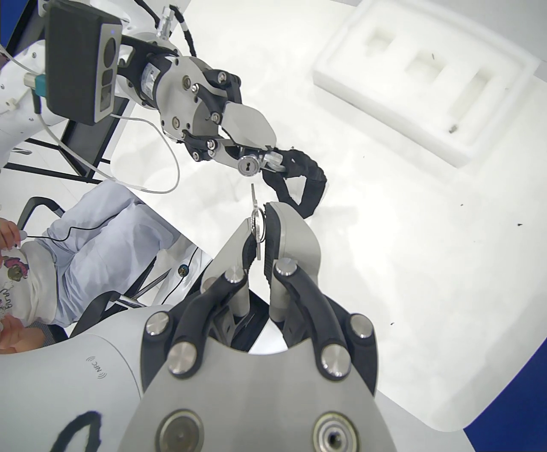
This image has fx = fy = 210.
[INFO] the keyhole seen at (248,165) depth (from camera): 7 in.
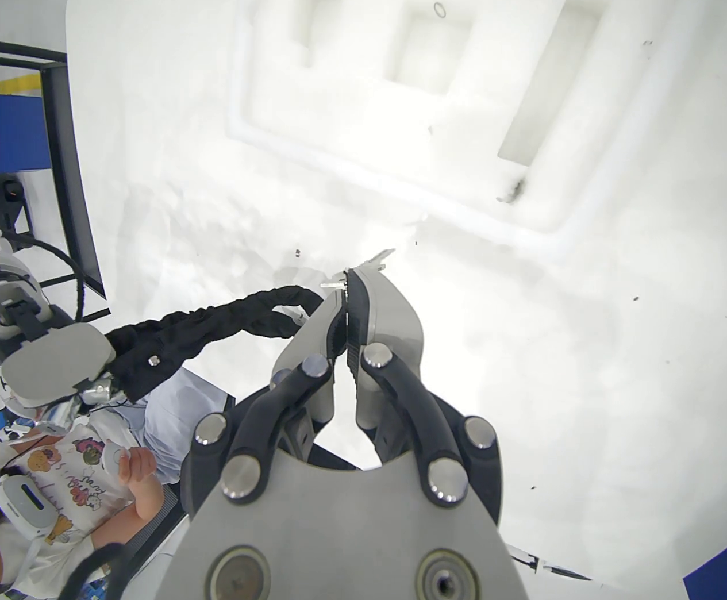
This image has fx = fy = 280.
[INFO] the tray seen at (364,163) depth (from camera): 8 in.
